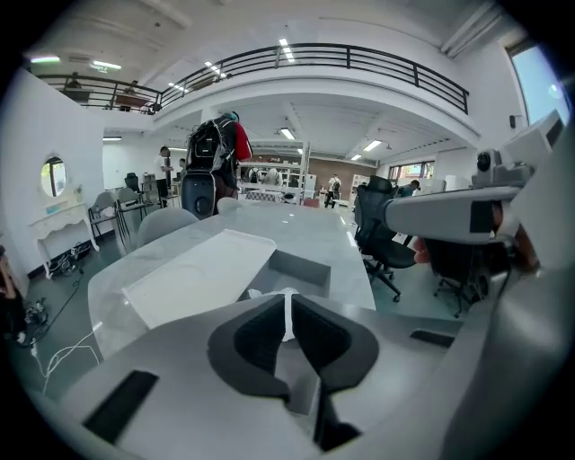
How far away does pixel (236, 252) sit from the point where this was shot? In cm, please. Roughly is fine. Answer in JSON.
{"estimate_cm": 25}
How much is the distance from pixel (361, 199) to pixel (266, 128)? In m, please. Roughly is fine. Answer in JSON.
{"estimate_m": 3.99}
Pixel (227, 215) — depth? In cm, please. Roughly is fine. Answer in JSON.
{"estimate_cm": 70}
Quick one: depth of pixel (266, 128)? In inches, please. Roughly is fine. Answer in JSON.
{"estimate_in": 144}
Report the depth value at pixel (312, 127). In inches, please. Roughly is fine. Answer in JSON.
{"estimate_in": 133}
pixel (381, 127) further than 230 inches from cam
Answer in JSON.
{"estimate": false}
